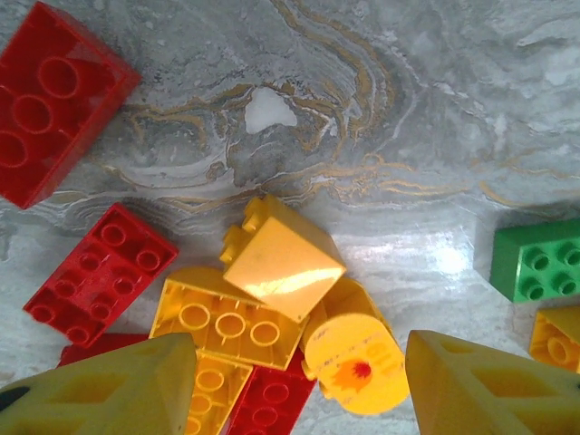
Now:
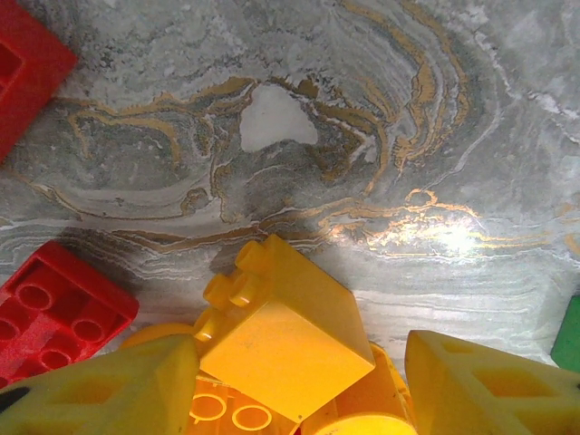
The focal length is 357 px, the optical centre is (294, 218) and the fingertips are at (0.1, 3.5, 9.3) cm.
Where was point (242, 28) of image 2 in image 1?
[243, 53]
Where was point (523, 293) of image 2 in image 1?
[458, 230]
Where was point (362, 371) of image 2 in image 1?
[340, 272]
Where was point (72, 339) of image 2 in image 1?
[134, 271]
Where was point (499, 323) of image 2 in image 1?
[446, 256]
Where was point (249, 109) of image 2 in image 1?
[250, 104]
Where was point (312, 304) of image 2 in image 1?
[300, 228]
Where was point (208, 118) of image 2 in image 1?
[224, 112]
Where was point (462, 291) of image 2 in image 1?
[413, 231]
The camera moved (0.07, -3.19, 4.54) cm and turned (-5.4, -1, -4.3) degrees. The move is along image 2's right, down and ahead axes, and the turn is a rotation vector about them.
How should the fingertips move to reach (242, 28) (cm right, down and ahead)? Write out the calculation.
In image 1: (243, 53)
Lens distortion: small
With the camera's turn undone = (243, 53) rotated by (5.4, 1, 4.3) degrees = (261, 7)
Shift in y = 7 - 28 = -21 px
Pixels from centre = 7 - 218 = -211 px
Depth = (focal length * move down - pixels from centre * move ahead) / shift = (357 * (-3.19) - (-211) * 4.54) / (-21) = (-1138.83 - (-957.94)) / (-21) = -180.89 / (-21) = 8.6 cm
Right of the camera = (x - centre x) * depth / focal length = (242 - 294) * 8.6 / 357 = -1.3 cm
Down from the camera = (y - centre y) * depth / focal length = (28 - 218) * 8.6 / 357 = -4.6 cm
From the fingertips = (right, down, depth) - fingertips = (-1.3, -4.6, 8.6) - (0.1, 3.5, 9.3) = (-1.4, -8.1, -0.7) cm
If I closed now, would that point be between the fingertips? no
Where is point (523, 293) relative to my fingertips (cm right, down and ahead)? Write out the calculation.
In image 1: (458, 230)
Lens distortion: small
With the camera's turn undone = (458, 230) rotated by (5.4, 1, 4.3) degrees = (465, 209)
Shift in y = 209 - 293 = -84 px
Pixels from centre = 209 - 218 = -9 px
Depth = (focal length * move down - pixels from centre * move ahead) / shift = (357 * (-3.19) - (-9) * 4.54) / (-84) = (-1138.83 - (-40.86)) / (-84) = -1097.97 / (-84) = 13.1 cm
Right of the camera = (x - centre x) * depth / focal length = (523 - 294) * 13.1 / 357 = 8.4 cm
Down from the camera = (y - centre y) * depth / focal length = (293 - 218) * 13.1 / 357 = 2.8 cm
From the fingertips = (right, down, depth) - fingertips = (8.4, 2.8, 13.1) - (0.1, 3.5, 9.3) = (8.3, -0.7, 3.8) cm
If I closed now, would that point be between the fingertips? no
